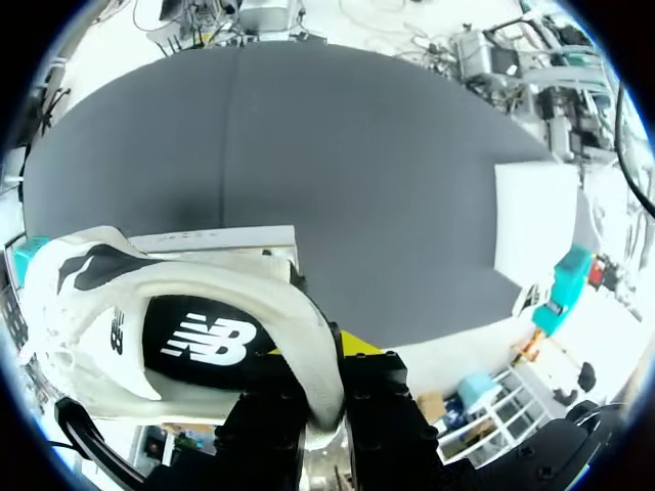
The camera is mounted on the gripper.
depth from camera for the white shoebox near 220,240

0.267m, roughly.

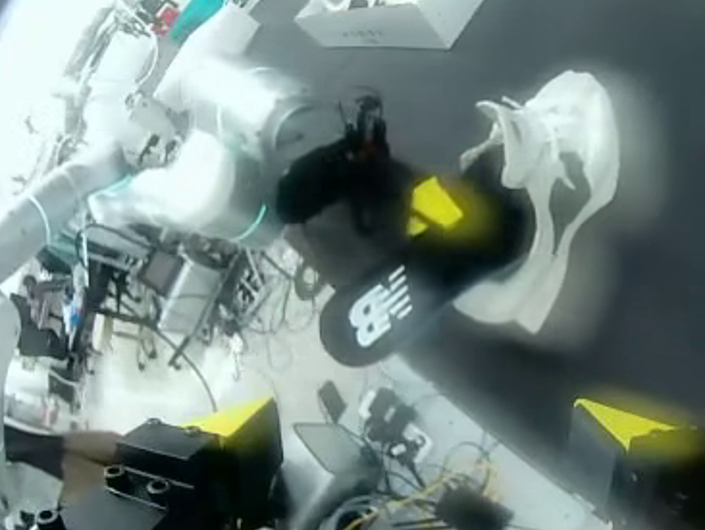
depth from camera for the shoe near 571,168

0.323m, roughly.

